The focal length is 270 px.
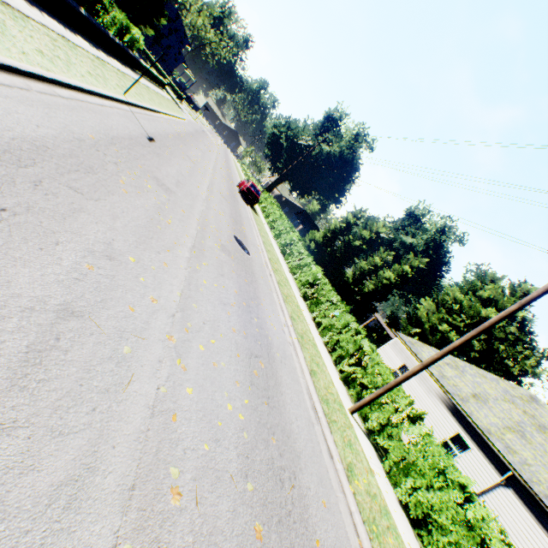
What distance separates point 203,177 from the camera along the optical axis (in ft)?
47.8

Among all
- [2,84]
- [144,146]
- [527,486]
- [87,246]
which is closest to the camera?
[87,246]

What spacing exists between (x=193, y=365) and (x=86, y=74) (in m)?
9.78

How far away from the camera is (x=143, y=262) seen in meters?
4.46

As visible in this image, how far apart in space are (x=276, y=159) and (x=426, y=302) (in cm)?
3838

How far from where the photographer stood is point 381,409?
8906 mm

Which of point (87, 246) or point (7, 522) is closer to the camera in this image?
point (7, 522)

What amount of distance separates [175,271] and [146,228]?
3.43 ft

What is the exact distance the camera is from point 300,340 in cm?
921

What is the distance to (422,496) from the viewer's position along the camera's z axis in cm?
688

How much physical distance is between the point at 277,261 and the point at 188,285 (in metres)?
11.9

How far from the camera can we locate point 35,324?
2.39m

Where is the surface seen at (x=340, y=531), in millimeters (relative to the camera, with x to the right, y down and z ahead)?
(1032, 4002, 4262)

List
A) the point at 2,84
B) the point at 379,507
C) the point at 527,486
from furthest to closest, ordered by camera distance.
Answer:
the point at 527,486
the point at 379,507
the point at 2,84

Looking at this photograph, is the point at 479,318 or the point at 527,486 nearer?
the point at 527,486

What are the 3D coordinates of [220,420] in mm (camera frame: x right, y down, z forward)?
(-698, 1917, 3576)

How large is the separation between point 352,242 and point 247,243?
3396 cm

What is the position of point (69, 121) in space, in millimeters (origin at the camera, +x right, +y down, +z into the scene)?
(-4146, -3103, 5562)

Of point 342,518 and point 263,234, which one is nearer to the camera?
point 342,518

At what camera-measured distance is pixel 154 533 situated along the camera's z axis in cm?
213

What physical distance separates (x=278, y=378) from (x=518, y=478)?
14.0m

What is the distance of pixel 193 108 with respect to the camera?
180 feet

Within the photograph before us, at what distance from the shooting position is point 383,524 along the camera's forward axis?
5422mm
